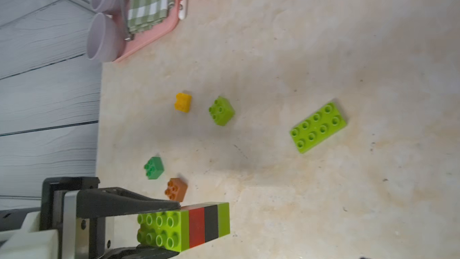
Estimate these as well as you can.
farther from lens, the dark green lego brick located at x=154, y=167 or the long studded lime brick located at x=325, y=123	The dark green lego brick
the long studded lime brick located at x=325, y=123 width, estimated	3.2 centimetres
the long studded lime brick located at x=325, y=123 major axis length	6.3 centimetres
